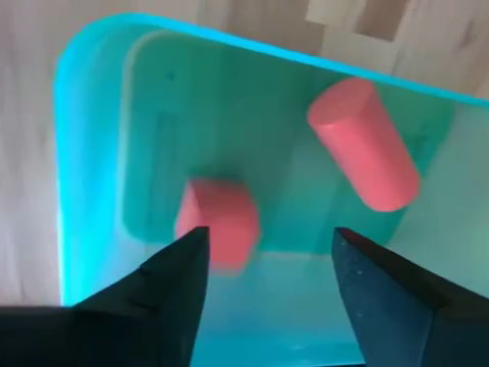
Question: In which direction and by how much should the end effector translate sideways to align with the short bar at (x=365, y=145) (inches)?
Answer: right: 1.6 inches

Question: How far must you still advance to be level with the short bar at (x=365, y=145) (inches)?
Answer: 1.7 inches

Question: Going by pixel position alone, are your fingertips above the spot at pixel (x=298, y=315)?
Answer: yes

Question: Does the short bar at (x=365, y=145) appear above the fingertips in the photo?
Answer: yes

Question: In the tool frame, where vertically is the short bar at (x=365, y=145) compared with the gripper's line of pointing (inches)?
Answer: up: 0.9 inches

